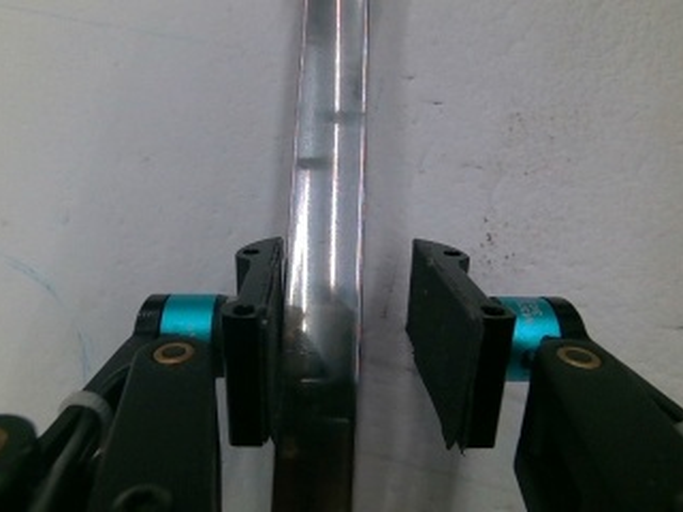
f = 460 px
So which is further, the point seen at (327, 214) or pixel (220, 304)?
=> The point seen at (327, 214).
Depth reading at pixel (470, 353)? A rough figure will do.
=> 0.07 m.
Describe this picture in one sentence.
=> A black two-jawed gripper with teal parts is open around a long, shiny, see-through or metallic bar on a whitish surface.
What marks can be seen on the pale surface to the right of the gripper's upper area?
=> There are small dark specks and smudges on it.
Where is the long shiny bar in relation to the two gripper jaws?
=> It is between the two jaws, closer to the left one.
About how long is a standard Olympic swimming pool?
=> 50 metres
